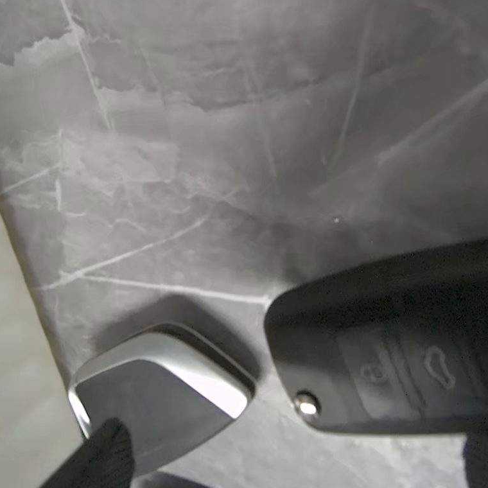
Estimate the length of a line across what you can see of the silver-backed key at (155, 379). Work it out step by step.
Actual span ≈ 3.7 cm
Endpoints: (128, 336), (197, 446)
Apparent span = √((197 - 128)² + (446 - 336)²) = 130 px
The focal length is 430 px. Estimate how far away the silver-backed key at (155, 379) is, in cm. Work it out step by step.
Distance = focal length × actual span / apparent span = 430 × 3.7 / 130 = 12.2 cm
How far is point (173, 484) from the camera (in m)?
0.160
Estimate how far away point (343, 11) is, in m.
0.091
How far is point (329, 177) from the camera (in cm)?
10.1
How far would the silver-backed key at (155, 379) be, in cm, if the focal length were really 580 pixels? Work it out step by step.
Distance = focal length × actual span / apparent span = 580 × 3.7 / 130 = 16.5 cm
